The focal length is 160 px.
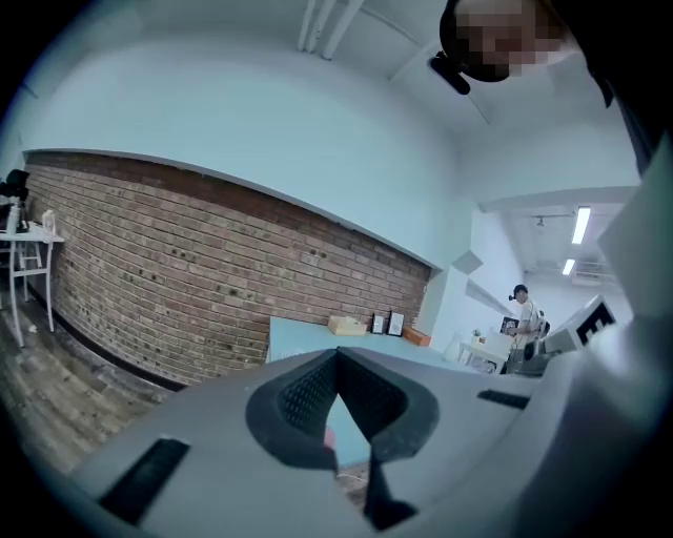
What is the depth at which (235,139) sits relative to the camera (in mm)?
618

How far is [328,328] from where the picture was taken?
1001 millimetres

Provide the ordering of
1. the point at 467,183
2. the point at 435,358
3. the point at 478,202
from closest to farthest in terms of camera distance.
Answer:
the point at 435,358 → the point at 478,202 → the point at 467,183

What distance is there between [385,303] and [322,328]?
1.823 feet

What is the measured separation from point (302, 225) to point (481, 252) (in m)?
1.618

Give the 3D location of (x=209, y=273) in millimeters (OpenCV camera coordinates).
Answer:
(-702, 24, 750)

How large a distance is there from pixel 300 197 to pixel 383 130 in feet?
2.889

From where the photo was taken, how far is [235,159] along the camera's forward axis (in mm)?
637

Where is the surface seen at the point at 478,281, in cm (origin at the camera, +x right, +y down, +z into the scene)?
(184.9, 15.2, 164.4)

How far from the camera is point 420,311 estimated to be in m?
1.412

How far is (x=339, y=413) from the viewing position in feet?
1.104

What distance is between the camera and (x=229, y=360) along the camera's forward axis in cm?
81.2

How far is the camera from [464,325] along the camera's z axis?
1.856 metres

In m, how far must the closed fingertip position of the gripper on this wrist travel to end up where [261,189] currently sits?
0.891

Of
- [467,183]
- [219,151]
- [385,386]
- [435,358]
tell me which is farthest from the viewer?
[467,183]

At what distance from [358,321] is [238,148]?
49.62 inches

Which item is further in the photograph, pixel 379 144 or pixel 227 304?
pixel 379 144

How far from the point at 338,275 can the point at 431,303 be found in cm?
95.6

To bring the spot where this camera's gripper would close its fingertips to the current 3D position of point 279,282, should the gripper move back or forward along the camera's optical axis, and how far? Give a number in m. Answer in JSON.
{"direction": "forward", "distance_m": 0.798}

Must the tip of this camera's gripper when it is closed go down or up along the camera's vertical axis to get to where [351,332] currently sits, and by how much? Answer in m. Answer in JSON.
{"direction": "down", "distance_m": 0.348}

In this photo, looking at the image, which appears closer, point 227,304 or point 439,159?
point 227,304

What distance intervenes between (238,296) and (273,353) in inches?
18.04

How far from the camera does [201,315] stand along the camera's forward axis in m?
0.739

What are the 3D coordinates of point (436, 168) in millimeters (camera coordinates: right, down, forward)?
(957, -957, 1208)

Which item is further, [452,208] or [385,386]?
[452,208]

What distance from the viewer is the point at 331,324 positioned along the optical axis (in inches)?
38.35

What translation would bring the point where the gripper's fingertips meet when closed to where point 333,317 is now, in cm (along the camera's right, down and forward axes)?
(-2.1, 26.5, 90.2)
